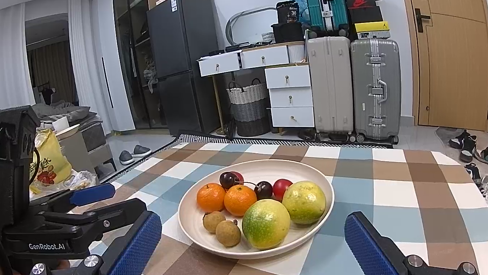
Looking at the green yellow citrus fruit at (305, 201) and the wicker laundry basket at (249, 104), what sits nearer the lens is the green yellow citrus fruit.
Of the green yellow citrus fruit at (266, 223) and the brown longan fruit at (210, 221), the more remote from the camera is the brown longan fruit.
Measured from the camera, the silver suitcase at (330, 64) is 143.3 cm away.
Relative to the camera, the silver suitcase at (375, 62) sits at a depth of 125.3 cm.
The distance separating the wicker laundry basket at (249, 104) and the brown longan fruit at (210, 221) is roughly 171.6 cm.
